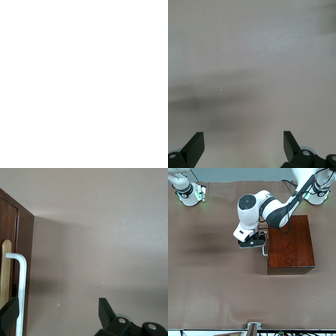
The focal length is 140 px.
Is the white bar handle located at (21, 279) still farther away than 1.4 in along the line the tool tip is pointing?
yep
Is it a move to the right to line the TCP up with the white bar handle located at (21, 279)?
nope
